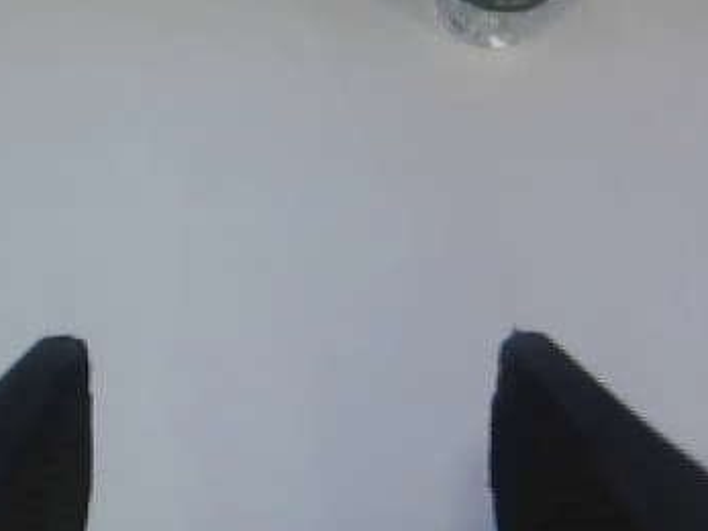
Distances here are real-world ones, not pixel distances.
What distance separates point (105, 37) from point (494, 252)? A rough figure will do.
22 centimetres
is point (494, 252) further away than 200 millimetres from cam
yes
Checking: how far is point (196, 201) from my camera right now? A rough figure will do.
45 centimetres
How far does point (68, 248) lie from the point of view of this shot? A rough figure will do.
43 centimetres
